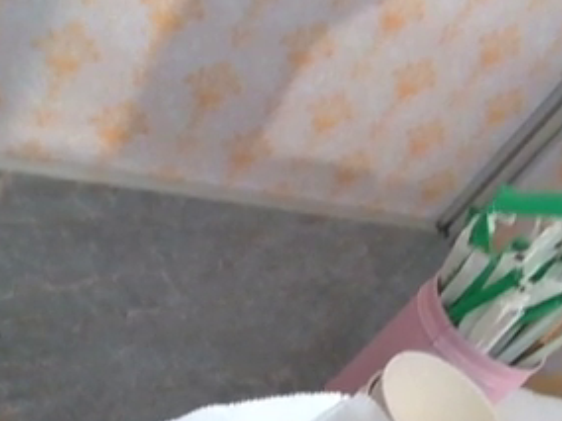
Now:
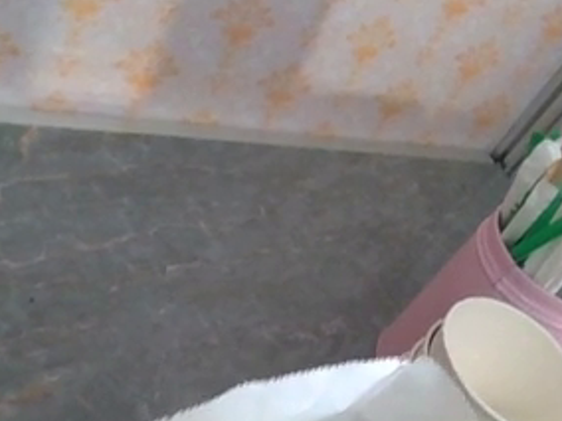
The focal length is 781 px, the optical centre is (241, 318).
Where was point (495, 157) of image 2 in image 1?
[440, 226]
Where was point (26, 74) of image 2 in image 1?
[5, 122]
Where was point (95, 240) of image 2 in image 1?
[62, 281]
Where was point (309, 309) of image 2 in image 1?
[260, 358]
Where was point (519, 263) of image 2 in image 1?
[454, 324]
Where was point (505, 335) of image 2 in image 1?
[438, 387]
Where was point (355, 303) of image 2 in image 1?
[303, 355]
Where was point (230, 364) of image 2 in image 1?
[184, 406]
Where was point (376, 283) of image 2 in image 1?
[324, 337]
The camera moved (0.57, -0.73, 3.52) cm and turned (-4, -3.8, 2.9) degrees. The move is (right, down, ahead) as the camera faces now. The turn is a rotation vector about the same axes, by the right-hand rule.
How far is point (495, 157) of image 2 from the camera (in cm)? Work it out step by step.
Match in image 1: (440, 226)
Lens distortion: small
Corrected for the turn = (440, 226) rotated by (4, 3.8, -2.9) degrees = (492, 156)
Parallax in x = 492 - 495 = -3 px, too small to triangulate
Depth by eye ≈ 95.0 cm
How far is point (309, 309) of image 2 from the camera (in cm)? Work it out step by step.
Match in image 1: (260, 358)
Lens distortion: small
Corrected for the turn = (260, 358) rotated by (4, 3.8, -2.9) degrees = (313, 301)
Parallax in y = 301 - 309 = -8 px, too small to triangulate
Depth by eye ≈ 63.0 cm
